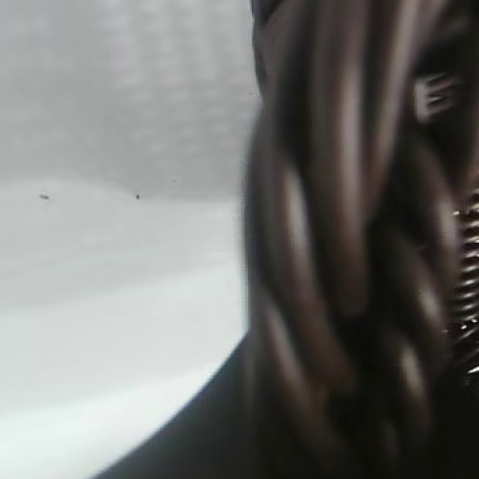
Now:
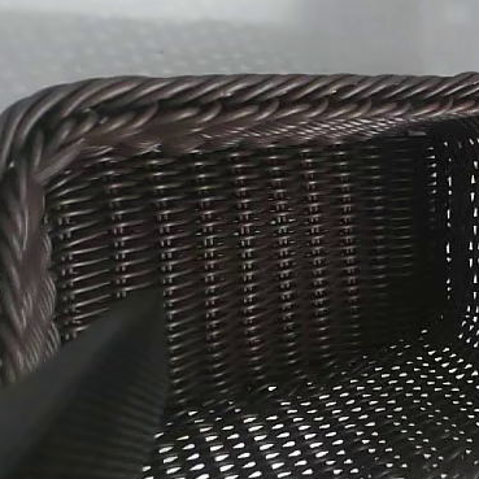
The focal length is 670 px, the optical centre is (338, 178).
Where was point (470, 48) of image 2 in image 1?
out of view
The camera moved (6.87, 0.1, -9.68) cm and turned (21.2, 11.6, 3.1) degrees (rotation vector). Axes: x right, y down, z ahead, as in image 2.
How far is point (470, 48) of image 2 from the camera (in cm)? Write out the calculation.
Match in image 1: out of view, so can't triangulate
Depth ~ 38.5 cm
